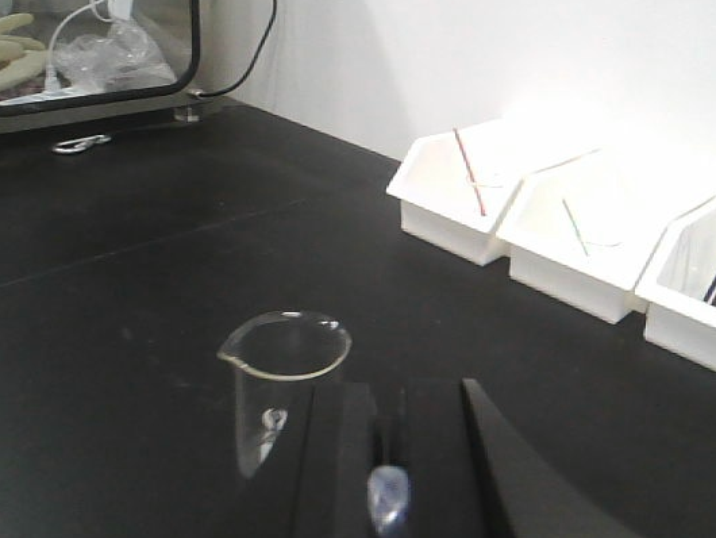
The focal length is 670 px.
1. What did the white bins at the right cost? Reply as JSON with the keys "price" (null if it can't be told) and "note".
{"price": null, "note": "The photo doesn't show what the bins cost, so I can't tell."}
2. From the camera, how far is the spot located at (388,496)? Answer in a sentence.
Looking through the camera, the spot located at (388,496) is about 0.087 m away.
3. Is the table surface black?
Yes, it's black.
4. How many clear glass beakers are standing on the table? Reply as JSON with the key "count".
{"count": 1}
